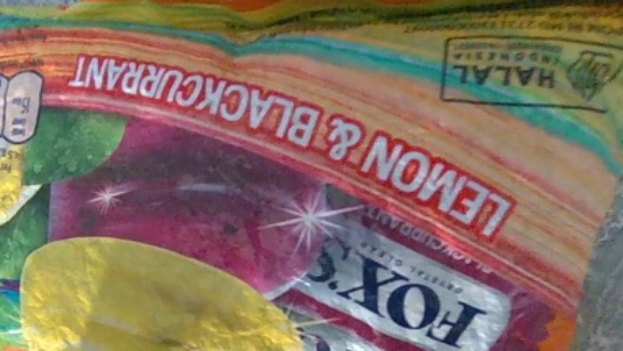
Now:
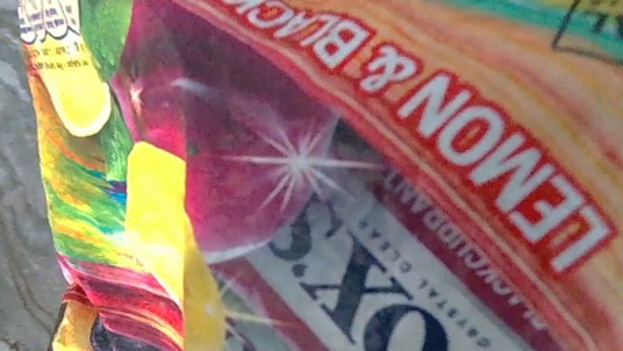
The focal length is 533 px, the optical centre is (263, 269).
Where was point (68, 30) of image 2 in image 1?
moved
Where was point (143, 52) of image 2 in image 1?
moved
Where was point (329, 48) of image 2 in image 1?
moved
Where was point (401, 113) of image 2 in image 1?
moved
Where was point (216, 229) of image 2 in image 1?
moved
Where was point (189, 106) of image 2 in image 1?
moved
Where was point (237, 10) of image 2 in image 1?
moved
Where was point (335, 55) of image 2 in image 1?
moved
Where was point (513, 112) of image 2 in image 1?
moved
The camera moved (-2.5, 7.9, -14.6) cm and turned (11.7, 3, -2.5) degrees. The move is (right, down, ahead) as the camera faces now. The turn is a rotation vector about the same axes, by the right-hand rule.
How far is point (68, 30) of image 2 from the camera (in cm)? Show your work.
Match in image 1: it moved, so can't triangulate
Depth by eye ≈ 8.3 cm
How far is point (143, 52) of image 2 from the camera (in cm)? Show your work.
Match in image 1: it moved, so can't triangulate
Depth by eye ≈ 6.8 cm
